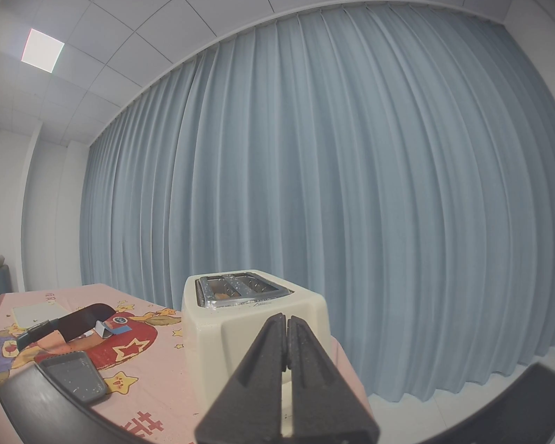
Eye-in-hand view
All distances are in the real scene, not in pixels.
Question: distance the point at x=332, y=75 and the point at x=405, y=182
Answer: about 74.3 centimeters

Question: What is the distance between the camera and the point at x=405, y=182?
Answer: about 71.2 centimeters

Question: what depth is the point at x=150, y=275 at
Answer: about 126.0 centimeters

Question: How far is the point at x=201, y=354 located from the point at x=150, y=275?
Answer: about 155.6 centimeters

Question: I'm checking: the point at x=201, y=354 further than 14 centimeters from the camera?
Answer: no

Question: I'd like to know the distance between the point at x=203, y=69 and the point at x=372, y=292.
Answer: about 201.6 centimeters

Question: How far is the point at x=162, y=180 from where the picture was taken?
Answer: about 124.4 centimeters

